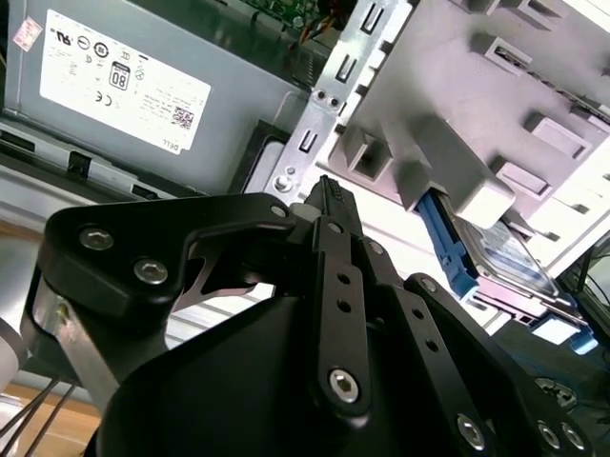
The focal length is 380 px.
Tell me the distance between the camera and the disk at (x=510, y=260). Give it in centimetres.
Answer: 28.6 cm.
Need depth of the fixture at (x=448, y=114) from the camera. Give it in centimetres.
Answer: 33.6 cm.
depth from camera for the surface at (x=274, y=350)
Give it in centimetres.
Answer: 7.4 cm.
